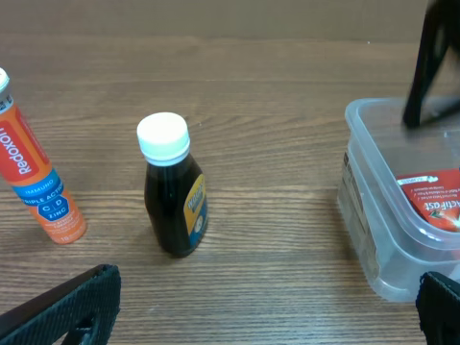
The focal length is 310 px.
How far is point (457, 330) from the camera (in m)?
0.076
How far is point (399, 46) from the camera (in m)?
0.577
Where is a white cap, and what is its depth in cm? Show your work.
Location: (163, 136)
Opposite edges: (139, 144), (188, 134)
Span in the image = √((188 - 139)² + (144 - 134)²) = 50 px
True span ≈ 2.8 cm
Distance from the camera = focal length · true span / span in the image = 310 · 2.8 / 50 = 17.4 cm
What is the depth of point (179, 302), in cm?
22.3
